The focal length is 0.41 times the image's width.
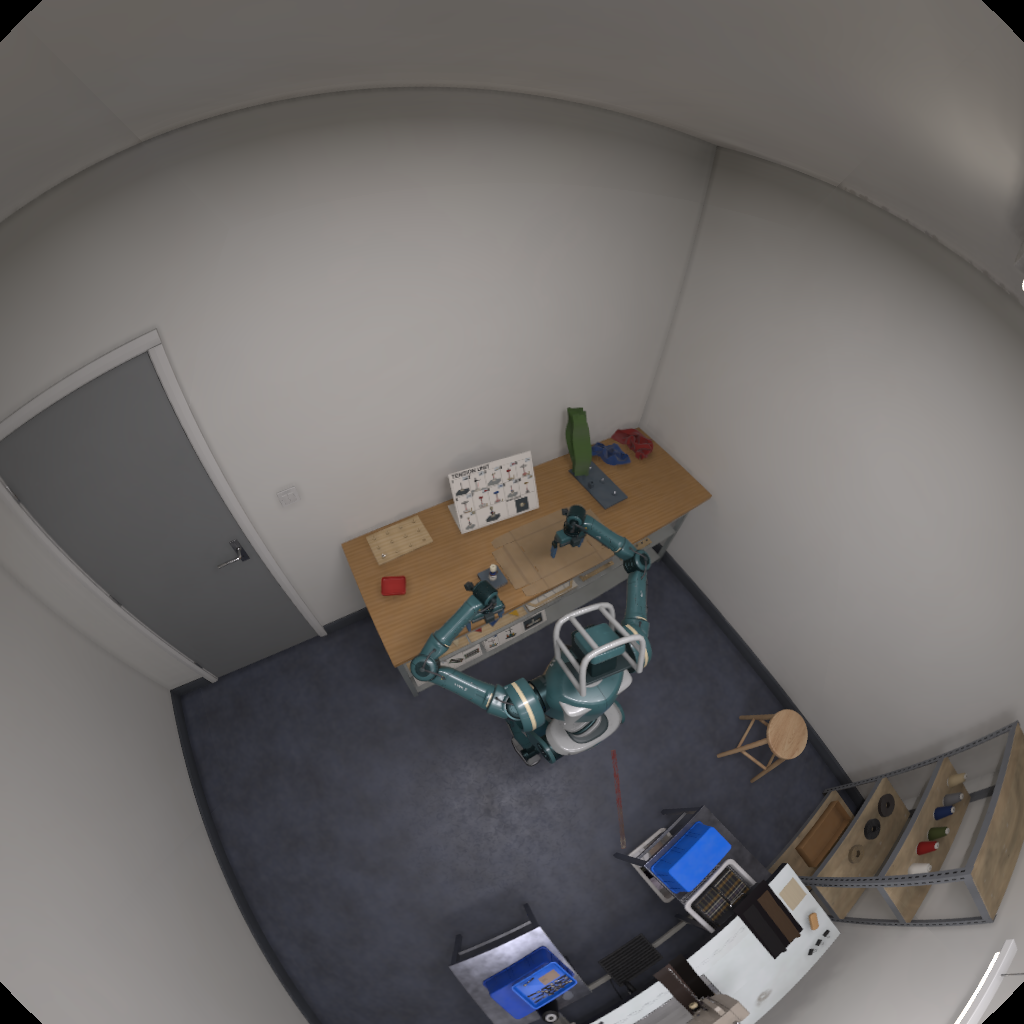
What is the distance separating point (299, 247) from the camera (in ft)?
3.071

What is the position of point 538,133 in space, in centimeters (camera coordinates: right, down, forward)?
(8.8, -126.1, 99.1)

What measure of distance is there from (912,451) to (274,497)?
2.648 m

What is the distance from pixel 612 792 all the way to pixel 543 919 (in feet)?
2.726

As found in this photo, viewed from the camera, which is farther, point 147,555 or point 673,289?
point 673,289

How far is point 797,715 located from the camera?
69.28 inches

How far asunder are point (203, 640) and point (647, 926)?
2894 millimetres

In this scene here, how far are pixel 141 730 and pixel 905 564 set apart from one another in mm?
3862

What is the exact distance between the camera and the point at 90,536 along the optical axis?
3.415 feet

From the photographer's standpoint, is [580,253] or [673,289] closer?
[580,253]

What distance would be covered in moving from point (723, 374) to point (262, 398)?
2.103 metres

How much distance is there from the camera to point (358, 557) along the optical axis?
1.857 m

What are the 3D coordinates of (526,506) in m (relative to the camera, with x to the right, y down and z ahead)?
(0.072, -0.027, 2.086)

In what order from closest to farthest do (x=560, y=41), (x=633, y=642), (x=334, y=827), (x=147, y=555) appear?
(x=560, y=41) → (x=633, y=642) → (x=147, y=555) → (x=334, y=827)

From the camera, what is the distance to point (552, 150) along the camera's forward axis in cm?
106.2

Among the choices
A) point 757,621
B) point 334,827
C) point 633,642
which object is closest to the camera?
point 633,642

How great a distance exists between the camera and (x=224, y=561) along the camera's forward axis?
5.143ft

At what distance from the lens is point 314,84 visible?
50.0 cm

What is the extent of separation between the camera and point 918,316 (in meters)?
0.919

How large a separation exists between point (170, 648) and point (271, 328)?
181.9 centimetres

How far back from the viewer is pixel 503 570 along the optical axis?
1871 mm

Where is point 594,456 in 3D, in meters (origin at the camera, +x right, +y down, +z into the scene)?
(0.483, -0.325, 2.404)

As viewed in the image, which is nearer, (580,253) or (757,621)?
(580,253)
